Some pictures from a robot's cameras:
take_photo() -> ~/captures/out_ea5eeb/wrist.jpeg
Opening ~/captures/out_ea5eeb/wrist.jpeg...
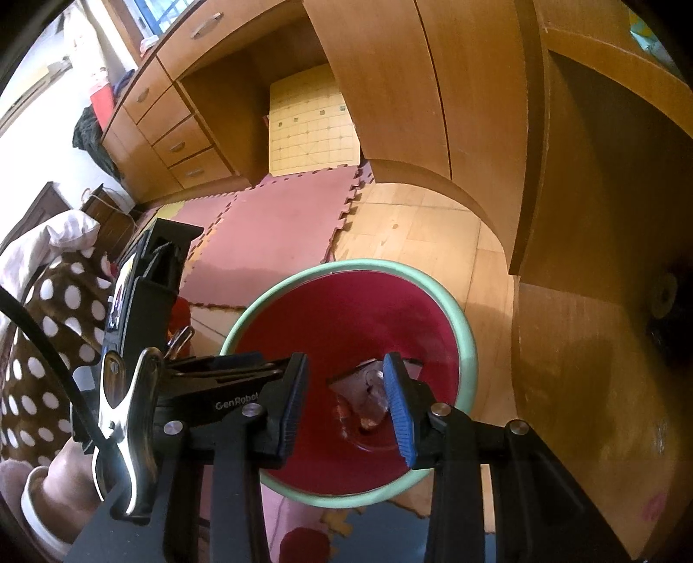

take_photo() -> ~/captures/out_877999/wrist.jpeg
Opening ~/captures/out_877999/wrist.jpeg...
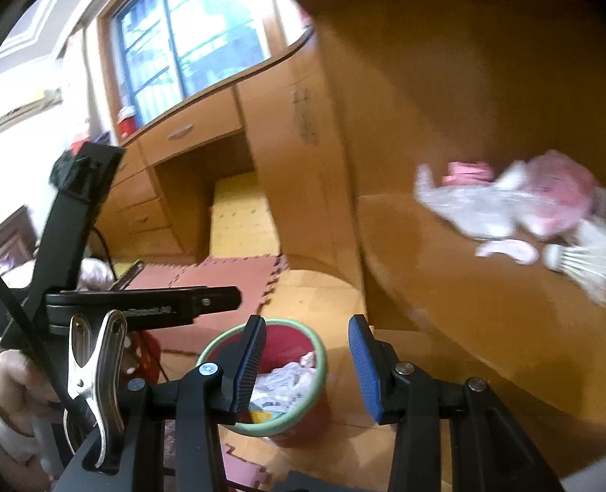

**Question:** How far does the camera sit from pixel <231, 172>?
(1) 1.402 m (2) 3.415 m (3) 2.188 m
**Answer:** 1

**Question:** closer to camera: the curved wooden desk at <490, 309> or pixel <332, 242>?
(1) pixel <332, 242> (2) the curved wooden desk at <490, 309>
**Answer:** 2

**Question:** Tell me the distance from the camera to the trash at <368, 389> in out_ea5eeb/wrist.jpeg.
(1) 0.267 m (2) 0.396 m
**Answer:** 2

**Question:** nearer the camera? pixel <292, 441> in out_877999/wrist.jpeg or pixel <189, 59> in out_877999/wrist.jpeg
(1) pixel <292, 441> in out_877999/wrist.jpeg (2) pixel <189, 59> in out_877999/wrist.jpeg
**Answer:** 1

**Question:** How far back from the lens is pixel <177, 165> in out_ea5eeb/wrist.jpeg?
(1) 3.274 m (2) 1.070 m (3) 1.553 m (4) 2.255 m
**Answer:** 2

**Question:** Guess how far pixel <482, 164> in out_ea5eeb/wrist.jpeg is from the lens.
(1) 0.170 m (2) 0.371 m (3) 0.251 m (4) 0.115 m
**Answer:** 2

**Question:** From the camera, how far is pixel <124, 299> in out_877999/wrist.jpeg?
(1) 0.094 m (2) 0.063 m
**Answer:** 1

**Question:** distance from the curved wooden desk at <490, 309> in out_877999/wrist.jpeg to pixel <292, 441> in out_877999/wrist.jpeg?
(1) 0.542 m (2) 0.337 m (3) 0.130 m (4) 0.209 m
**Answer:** 1

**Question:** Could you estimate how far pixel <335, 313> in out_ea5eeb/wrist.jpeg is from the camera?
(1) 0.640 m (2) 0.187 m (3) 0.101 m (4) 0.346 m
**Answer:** 4

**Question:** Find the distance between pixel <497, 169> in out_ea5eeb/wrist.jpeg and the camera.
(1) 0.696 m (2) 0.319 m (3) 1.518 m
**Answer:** 2

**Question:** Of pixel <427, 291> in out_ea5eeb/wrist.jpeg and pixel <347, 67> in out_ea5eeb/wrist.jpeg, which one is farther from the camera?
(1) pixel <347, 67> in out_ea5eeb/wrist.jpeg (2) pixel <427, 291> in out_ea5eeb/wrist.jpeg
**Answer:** 1

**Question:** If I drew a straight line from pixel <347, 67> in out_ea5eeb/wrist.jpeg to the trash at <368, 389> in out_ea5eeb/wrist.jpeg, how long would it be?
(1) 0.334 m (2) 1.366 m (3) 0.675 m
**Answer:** 3

